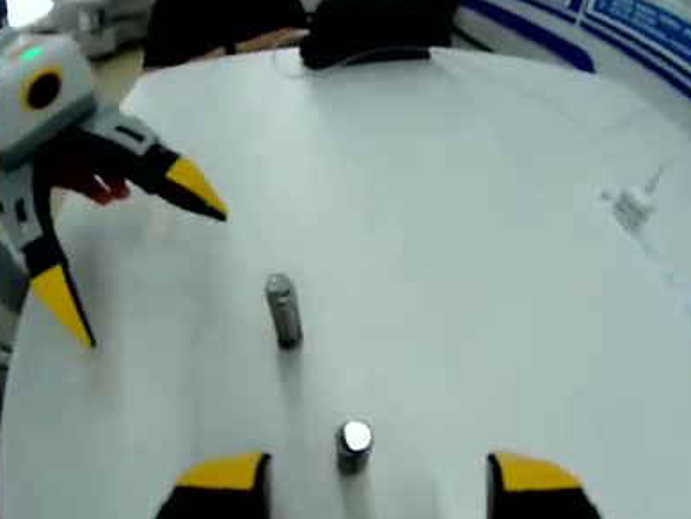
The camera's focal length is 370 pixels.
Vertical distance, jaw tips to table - 7 cm.
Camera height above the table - 20 cm.
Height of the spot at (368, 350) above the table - 0 cm.
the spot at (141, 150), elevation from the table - 9 cm.
